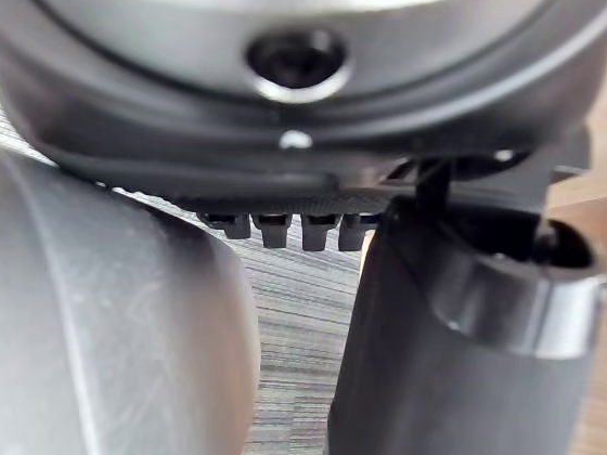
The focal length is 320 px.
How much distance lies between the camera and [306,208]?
0.089 metres

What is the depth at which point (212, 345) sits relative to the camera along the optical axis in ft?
0.213

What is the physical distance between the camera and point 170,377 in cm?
5.3

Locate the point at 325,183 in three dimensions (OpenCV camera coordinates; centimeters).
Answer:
(0.4, -0.8, 6.3)

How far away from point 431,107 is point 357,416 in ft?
0.177

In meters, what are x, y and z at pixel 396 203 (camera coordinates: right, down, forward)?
(0.018, -0.005, 0.063)

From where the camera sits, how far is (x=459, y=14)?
40 millimetres

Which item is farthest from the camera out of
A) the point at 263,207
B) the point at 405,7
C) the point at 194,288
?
the point at 263,207

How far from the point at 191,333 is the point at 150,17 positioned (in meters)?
0.050

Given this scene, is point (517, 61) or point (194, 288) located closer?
point (517, 61)

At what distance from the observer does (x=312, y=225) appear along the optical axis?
0.125 meters

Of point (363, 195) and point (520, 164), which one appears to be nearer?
point (520, 164)

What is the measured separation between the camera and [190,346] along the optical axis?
6.0 cm

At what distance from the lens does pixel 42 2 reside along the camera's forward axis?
0.041 meters

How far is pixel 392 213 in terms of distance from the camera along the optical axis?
0.062m

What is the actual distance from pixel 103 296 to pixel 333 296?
2.198ft

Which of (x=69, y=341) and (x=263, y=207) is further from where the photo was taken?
(x=263, y=207)

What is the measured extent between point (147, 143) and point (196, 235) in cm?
3.2

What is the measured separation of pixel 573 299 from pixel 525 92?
2.8cm

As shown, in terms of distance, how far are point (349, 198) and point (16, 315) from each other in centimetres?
6.4

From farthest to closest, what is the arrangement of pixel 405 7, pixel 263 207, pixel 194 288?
pixel 263 207, pixel 194 288, pixel 405 7

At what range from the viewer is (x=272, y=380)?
0.605 meters

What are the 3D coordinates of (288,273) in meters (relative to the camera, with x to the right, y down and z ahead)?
(-0.030, 0.095, 0.652)
